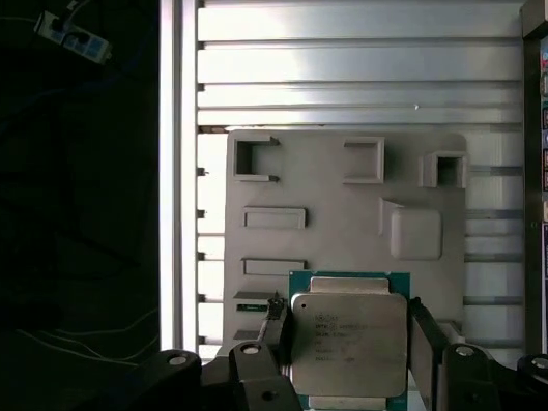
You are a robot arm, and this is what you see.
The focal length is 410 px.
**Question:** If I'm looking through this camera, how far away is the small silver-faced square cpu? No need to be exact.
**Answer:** Depth: 15 centimeters.

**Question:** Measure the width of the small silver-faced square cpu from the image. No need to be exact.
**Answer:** I'd say 4 centimeters.

